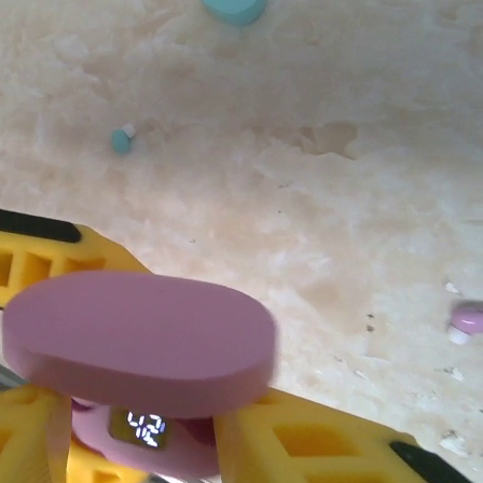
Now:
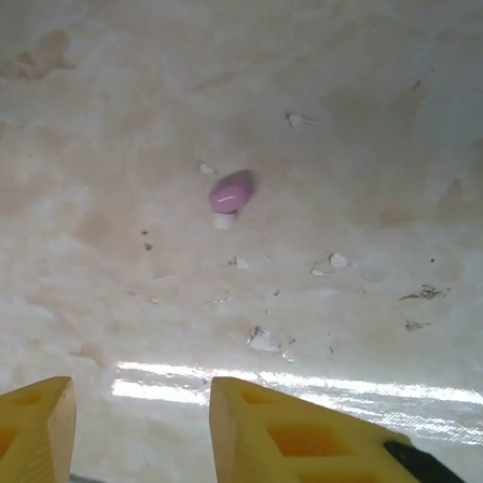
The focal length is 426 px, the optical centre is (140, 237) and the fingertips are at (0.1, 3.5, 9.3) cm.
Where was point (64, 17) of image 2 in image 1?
[359, 115]
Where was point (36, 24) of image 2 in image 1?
[329, 110]
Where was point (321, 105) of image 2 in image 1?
out of view
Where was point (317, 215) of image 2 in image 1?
out of view
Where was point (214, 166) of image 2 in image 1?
[460, 288]
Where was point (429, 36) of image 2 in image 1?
out of view
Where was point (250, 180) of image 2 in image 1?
out of view
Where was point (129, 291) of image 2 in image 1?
[336, 357]
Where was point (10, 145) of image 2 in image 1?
[262, 195]
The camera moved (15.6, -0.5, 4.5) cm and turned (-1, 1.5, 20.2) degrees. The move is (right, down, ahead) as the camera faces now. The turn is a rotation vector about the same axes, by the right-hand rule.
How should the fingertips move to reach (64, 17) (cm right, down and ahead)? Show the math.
In image 1: (359, 115)
Lens distortion: small
Corrected for the turn = (359, 115) rotated by (1, -1.5, -20.2) degrees = (290, 42)
Parallax in x = 290 − 64 = 226 px
Pixels from centre = 290 − 140 = 150 px
Depth = (focal length × move right − pixels from centre × move ahead) ÷ parallax = (426 × 15.6 − 150 × 4.5) ÷ 226 = (6645.6 − 675) ÷ 226 = 5970.6 ÷ 226 = 26.4 cm
Right of the camera = (x − centre x) × depth ÷ focal length = (64 − 140) × 26.4 ÷ 426 = -4.7 cm
Down from the camera = (y − centre y) × depth ÷ focal length = (17 − 237) × 26.4 ÷ 426 = -13.6 cm
From the fingertips = (right, down, depth) − fingertips = (-4.7, -13.6, 26.4) − (0.1, 3.5, 9.3) = (-4.8, -17.1, 17.1) cm
Would closing now pinch that exact spot? no
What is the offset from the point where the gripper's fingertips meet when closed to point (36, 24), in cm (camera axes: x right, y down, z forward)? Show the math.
In image 1: (329, 110)
Lens distortion: small
Corrected for the turn = (329, 110) rotated by (1, -1.5, -20.2) degrees = (261, 48)
Parallax in x = 261 − 36 = 225 px
Pixels from centre = 261 − 140 = 121 px
Depth = (focal length × move right − pixels from centre × move ahead) ÷ parallax = (426 × 15.6 − 121 × 4.5) ÷ 225 = (6645.6 − 544.5) ÷ 225 = 6101.1 ÷ 225 = 27.1 cm
Right of the camera ≈ -6.7 cm
Down from the camera ≈ -13.7 cm
From the fingertips = (right, down, depth) − fingertips = (-6.7, -13.7, 27.1) − (0.1, 3.5, 9.3) = (-6.8, -17.2, 17.8) cm
Would closing now pinch that exact spot? no
